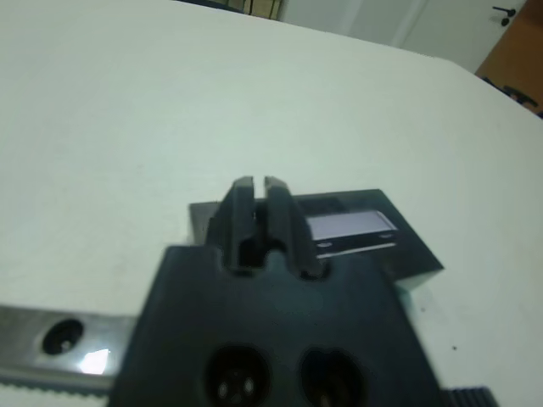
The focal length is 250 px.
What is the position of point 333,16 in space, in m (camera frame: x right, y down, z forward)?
(0.707, -1.745, 2.305)

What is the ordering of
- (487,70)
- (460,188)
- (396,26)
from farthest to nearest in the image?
(396,26) > (487,70) > (460,188)

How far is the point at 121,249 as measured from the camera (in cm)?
10.5

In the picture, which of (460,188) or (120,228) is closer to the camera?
(120,228)

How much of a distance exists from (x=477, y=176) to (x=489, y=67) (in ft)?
7.36

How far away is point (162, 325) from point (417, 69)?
21.46 inches

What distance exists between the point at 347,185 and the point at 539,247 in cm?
15.6

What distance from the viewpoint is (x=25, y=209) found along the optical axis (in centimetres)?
10.6

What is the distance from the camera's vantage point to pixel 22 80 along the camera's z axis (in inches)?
6.30

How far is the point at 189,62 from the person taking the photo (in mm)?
234

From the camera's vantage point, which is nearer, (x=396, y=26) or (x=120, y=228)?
(x=120, y=228)

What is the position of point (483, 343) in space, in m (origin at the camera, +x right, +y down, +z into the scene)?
(0.108, 0.066, 0.115)

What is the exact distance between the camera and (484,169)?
0.24 metres

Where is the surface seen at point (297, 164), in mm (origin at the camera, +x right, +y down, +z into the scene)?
(28, -28, 173)

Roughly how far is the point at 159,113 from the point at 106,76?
0.187ft

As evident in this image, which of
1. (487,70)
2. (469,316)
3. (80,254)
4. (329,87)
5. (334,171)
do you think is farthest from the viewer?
(487,70)

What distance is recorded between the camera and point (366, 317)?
0.05 meters

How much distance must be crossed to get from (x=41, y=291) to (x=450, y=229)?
221 mm

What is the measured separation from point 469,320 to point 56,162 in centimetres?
22.1

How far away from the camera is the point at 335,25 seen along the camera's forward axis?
2355 millimetres

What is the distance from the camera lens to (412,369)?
0.137 ft

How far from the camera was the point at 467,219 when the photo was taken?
0.18 m

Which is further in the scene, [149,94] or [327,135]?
[327,135]
